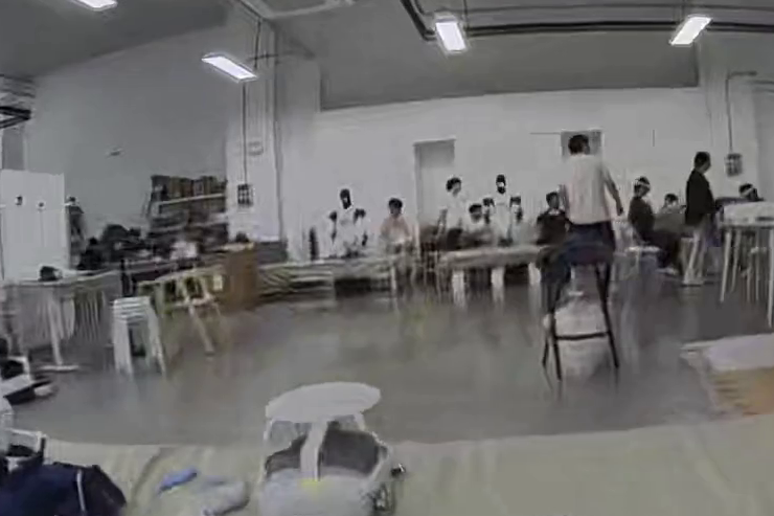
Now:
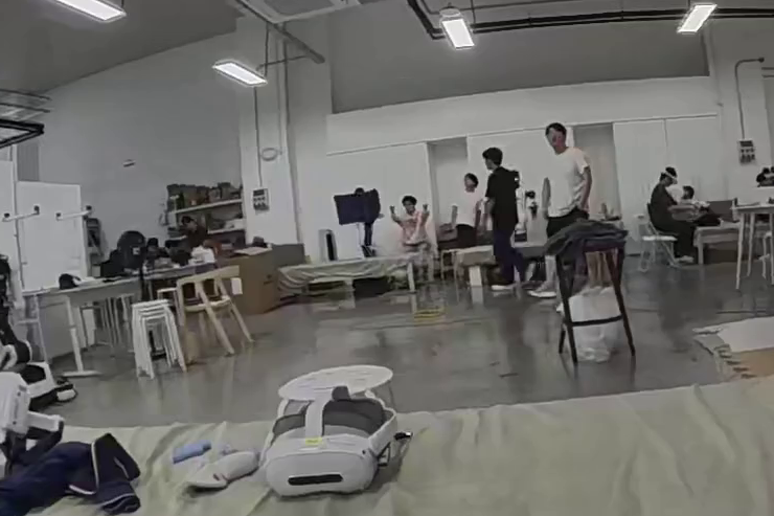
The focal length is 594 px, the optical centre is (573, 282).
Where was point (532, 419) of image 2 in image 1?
[528, 456]
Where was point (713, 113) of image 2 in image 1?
[702, 125]
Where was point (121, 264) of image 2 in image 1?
[102, 255]
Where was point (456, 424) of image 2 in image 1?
[450, 460]
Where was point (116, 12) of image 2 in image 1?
[107, 0]
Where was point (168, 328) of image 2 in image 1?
[149, 325]
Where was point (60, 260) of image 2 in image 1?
[41, 251]
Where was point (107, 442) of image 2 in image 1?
[93, 473]
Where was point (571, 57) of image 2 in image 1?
[563, 64]
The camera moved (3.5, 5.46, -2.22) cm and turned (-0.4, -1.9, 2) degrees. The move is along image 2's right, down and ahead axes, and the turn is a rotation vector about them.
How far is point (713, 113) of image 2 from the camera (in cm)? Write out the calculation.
In image 1: (702, 125)
Lens distortion: too large to triangulate
Estimated depth ≈ 719.9 cm
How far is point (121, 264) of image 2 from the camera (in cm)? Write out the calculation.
In image 1: (102, 255)
Lens distortion: too large to triangulate
Estimated depth ≈ 429.8 cm
